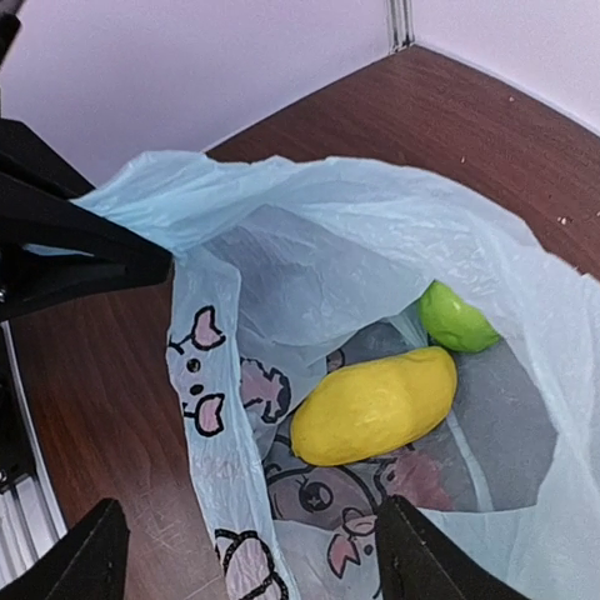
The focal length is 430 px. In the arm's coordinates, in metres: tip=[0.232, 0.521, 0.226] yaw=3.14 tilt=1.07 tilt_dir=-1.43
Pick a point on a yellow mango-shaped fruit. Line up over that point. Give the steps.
Yellow mango-shaped fruit: pixel (376, 405)
Spot straight below the gripper: (318, 546)
Offset right in the image ≈ 0.040 m
Offset up in the image ≈ 0.079 m
Image right, in the arm's axes = (cos(yaw), sin(yaw)) = (cos(3.14), sin(3.14)) = (-1.000, 0.002)
Image up, in the arm's axes = (-sin(yaw), cos(yaw)) = (-0.002, -1.000)
Move = offset right · image right + offset up · image up = 0.040 · (-1.000, 0.002) + 0.079 · (-0.002, -1.000) = (-0.040, -0.079) m
Target = tip + move = (0.232, 0.521) + (-0.040, -0.079) = (0.192, 0.442) m
Distance to move = √((-0.040)² + (-0.079)²) = 0.089 m
Lined up to begin with (within 0.02 m)? 0.089 ≥ 0.02, so no
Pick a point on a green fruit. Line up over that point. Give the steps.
Green fruit: pixel (454, 319)
Spot straight below the gripper: (318, 546)
Offset right in the image ≈ 0.100 m
Offset up in the image ≈ 0.124 m
Image right, in the arm's axes = (cos(yaw), sin(yaw)) = (cos(3.14), sin(3.14)) = (-1.000, 0.002)
Image up, in the arm's axes = (-sin(yaw), cos(yaw)) = (-0.002, -1.000)
Move = offset right · image right + offset up · image up = 0.100 · (-1.000, 0.002) + 0.124 · (-0.002, -1.000) = (-0.100, -0.124) m
Target = tip + move = (0.232, 0.521) + (-0.100, -0.124) = (0.132, 0.397) m
Distance to move = √((-0.100)² + (-0.124)²) = 0.159 m
Lined up to begin with (within 0.02 m)? 0.159 ≥ 0.02, so no
